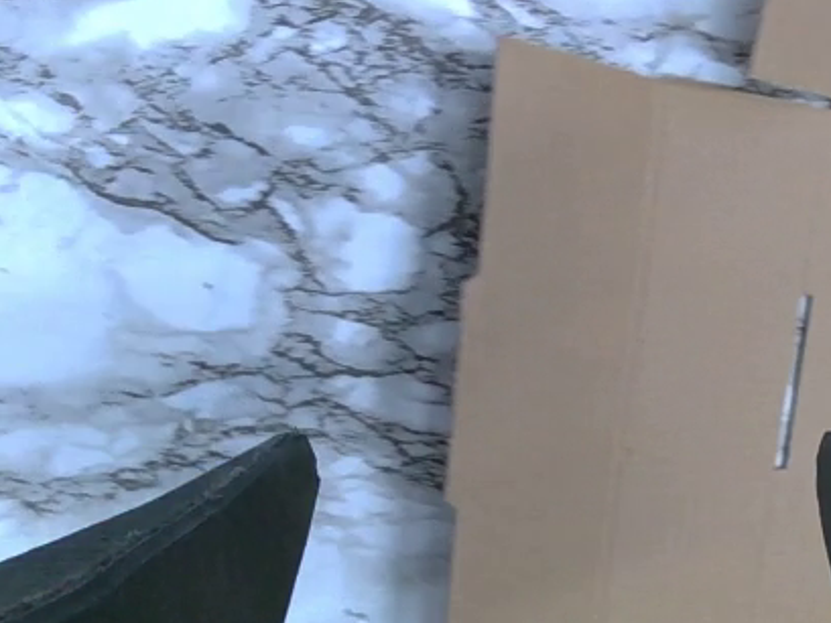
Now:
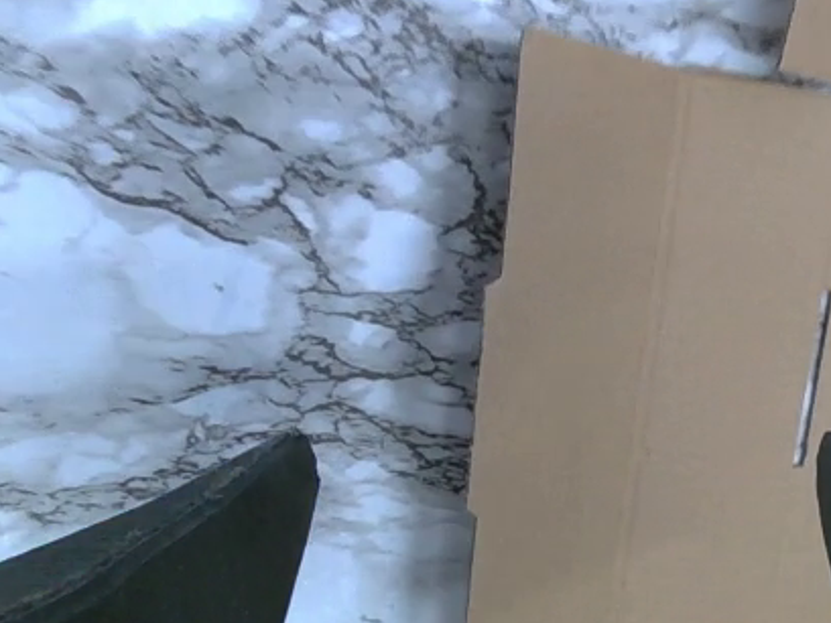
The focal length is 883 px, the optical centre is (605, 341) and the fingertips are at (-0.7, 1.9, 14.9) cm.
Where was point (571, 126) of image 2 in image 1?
[547, 133]
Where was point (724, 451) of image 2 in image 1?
[705, 453]
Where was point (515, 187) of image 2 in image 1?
[491, 192]
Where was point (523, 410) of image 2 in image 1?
[502, 409]
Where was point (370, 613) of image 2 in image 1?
[355, 607]
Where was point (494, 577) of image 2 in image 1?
[477, 574]
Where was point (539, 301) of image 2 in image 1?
[517, 302]
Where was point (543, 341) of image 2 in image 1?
[523, 341]
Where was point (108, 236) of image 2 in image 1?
[102, 235]
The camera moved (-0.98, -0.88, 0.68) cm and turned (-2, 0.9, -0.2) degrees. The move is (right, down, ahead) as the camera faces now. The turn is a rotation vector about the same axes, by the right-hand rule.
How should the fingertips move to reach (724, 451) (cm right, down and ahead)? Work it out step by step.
Same point in image 1: (705, 453)
Lens distortion: small
With the camera's turn undone = (705, 453) rotated by (2, -0.9, 0.2) degrees = (690, 422)
Parallax in x = 690 - 724 = -34 px
Pixels from centre = 690 - 605 = 85 px
Depth = (focal length * move right - pixels from centre * move ahead) / parallax = (883 * (-0.98) - 85 * 0.68) / (-34) = (-865.34 - 57.8) / (-34) = -923.14 / (-34) = 27.2 cm
Right of the camera = (x - centre x) * depth / focal length = (724 - 605) * 27.2 / 883 = 3.7 cm
Down from the camera = (y - centre y) * depth / focal length = (451 - 341) * 27.2 / 883 = 3.4 cm
From the fingertips = (right, down, depth) - fingertips = (3.7, 3.4, 27.2) - (-0.7, 1.9, 14.9) = (4.4, 1.5, 12.3) cm
Would the fingertips close on that exact spot? no
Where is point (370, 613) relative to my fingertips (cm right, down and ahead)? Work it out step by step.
Same point in image 1: (355, 607)
Lens distortion: small
With the camera's turn undone = (355, 607) rotated by (2, -0.9, 0.2) degrees = (342, 574)
Parallax in y = 574 - 613 = -39 px
Pixels from centre = 574 - 341 = 233 px
Depth = (focal length * move down - pixels from centre * move ahead) / parallax = (883 * (-0.88) - 233 * 0.68) / (-39) = (-777.04 - 158.44) / (-39) = -935.48 / (-39) = 24.0 cm
Right of the camera = (x - centre x) * depth / focal length = (370 - 605) * 24.0 / 883 = -6.4 cm
Down from the camera = (y - centre y) * depth / focal length = (613 - 341) * 24.0 / 883 = 7.4 cm
From the fingertips = (right, down, depth) - fingertips = (-6.4, 7.4, 24.0) - (-0.7, 1.9, 14.9) = (-5.7, 5.5, 9.1) cm
Would the fingertips close on that exact spot? no
